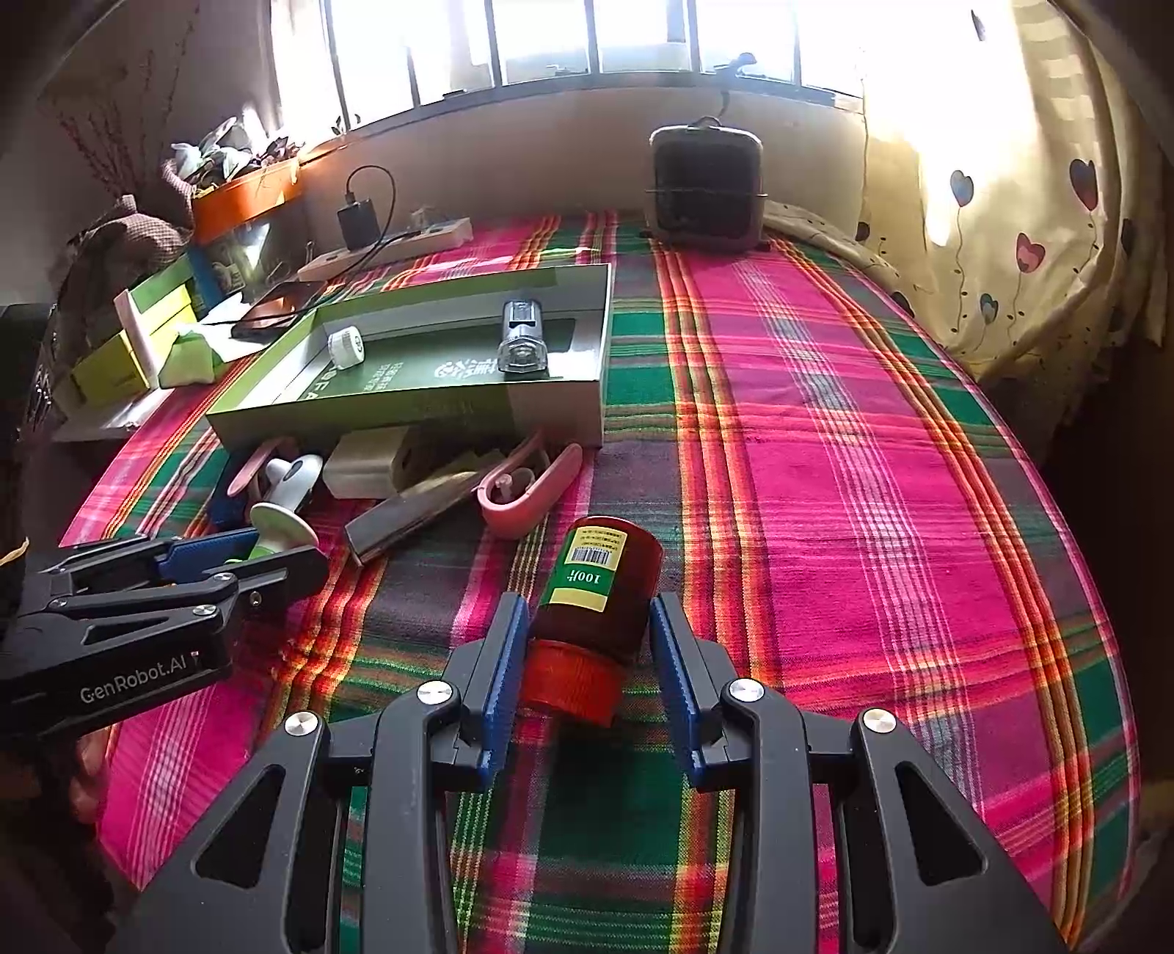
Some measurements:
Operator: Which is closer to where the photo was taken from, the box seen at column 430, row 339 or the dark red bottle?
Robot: the dark red bottle
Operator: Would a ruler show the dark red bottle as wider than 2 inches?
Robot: no
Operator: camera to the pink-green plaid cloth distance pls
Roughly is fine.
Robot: 6 inches
